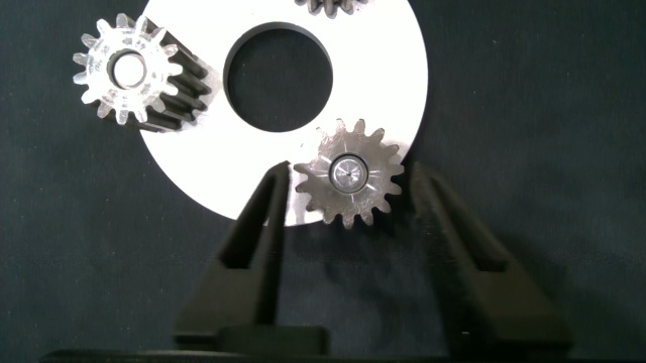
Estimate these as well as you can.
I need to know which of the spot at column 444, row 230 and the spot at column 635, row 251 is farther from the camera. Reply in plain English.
Measured from the camera, the farther of the spot at column 444, row 230 and the spot at column 635, row 251 is the spot at column 635, row 251.
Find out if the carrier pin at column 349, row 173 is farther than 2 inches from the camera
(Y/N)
Y
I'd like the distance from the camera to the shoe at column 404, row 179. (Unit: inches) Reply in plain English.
No shoe in view, so I can't say.
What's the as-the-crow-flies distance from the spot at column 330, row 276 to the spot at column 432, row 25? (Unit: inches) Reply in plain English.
The estimated distance from the spot at column 432, row 25 to the spot at column 330, row 276 is 5.2 inches.
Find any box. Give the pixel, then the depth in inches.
I can't spot any box.
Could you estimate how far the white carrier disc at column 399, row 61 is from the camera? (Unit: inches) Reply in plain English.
Measured from the camera, the white carrier disc at column 399, row 61 is 6.0 inches away.
